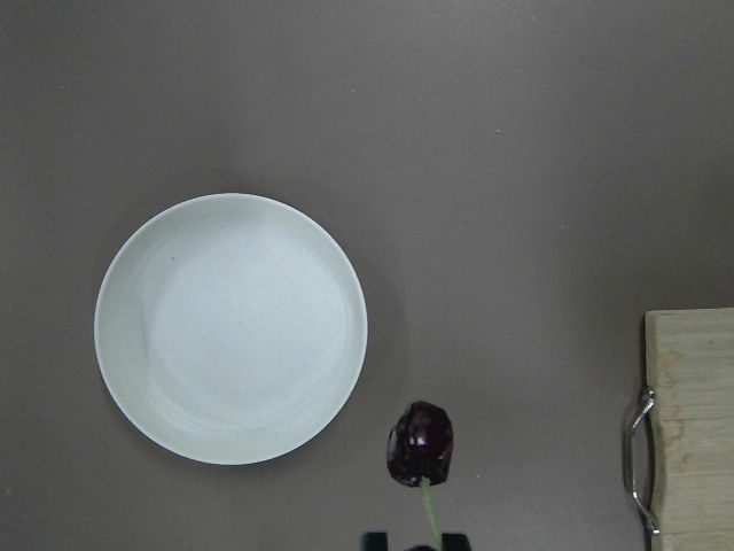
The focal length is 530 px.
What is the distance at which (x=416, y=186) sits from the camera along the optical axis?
0.419 metres

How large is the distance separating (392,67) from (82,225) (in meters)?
0.272

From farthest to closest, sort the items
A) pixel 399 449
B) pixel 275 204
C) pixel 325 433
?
pixel 325 433 > pixel 275 204 > pixel 399 449

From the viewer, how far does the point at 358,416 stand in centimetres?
41.8

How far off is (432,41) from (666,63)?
19.1cm

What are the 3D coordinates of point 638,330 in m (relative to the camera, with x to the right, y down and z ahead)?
(0.217, 0.045, 0.426)

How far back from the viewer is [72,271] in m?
0.411

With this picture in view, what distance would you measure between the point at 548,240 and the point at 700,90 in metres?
0.175

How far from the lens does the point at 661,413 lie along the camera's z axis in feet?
1.350

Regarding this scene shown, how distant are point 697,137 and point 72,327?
0.519m

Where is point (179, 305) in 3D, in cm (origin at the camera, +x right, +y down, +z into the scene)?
(-14.6, 2.5, 41.0)

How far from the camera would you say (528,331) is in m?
0.423

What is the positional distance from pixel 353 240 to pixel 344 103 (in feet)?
0.353

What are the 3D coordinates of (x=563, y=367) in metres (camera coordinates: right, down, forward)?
(0.156, 0.075, 0.424)

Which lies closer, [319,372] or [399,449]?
[399,449]

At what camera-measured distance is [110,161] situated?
1.351 ft

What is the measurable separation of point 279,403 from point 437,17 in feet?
1.076

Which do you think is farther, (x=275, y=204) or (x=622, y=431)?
(x=622, y=431)

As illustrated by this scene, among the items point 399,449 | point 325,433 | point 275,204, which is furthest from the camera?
point 325,433

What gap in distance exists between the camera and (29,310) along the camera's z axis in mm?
410

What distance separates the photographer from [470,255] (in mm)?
421

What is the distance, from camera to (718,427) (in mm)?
413

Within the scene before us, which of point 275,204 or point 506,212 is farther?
point 506,212
